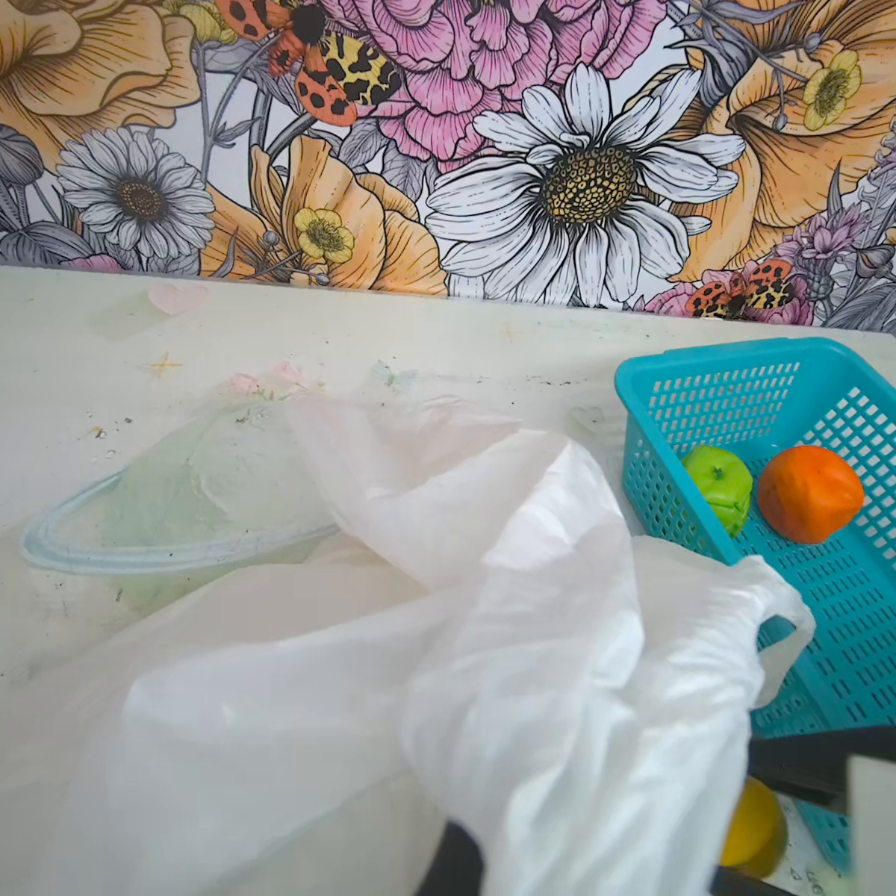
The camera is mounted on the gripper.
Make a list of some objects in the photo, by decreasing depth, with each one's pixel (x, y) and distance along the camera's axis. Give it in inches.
1. orange fruit: [807, 493]; 16.4 in
2. green apple: [723, 478]; 15.3 in

